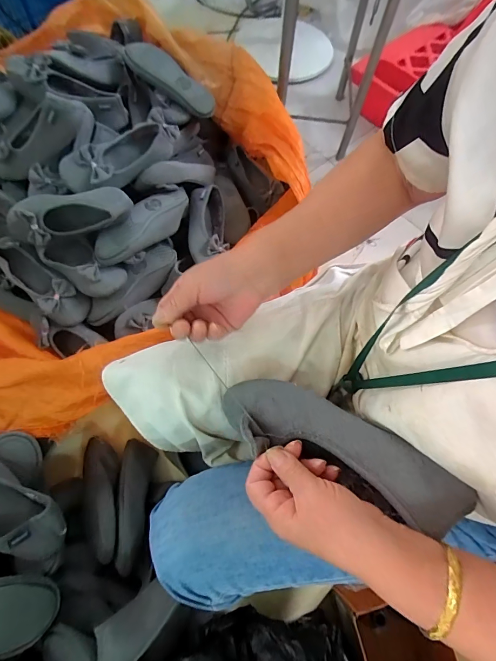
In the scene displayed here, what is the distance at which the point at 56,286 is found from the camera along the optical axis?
0.718m

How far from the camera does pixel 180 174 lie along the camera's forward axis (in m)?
0.784

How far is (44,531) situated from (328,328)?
20.66 inches

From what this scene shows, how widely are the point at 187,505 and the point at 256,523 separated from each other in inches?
2.82

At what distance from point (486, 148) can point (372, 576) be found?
0.279m

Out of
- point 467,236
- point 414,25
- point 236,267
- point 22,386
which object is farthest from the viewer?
point 414,25

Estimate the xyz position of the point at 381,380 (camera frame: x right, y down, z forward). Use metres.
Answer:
(0.125, 0.047, 0.327)

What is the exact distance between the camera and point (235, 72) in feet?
3.126

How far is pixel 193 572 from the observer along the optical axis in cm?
32.4

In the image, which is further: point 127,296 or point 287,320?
point 127,296

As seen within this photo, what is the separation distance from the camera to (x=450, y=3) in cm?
124.0

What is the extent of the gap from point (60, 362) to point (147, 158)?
1.488ft

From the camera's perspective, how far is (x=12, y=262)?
74.4cm

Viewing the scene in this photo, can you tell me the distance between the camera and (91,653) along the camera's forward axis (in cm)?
51.1

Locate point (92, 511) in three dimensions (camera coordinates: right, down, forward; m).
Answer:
(-0.287, 0.334, 0.645)

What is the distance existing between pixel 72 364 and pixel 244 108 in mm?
736

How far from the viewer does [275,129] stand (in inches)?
30.55

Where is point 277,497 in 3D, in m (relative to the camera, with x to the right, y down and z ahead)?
(0.025, 0.142, 0.296)

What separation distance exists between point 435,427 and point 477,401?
1.93 inches

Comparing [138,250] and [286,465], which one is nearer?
[286,465]

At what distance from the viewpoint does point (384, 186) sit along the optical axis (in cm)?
35.4

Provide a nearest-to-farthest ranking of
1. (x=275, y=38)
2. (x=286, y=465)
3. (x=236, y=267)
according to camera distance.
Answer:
(x=286, y=465)
(x=236, y=267)
(x=275, y=38)
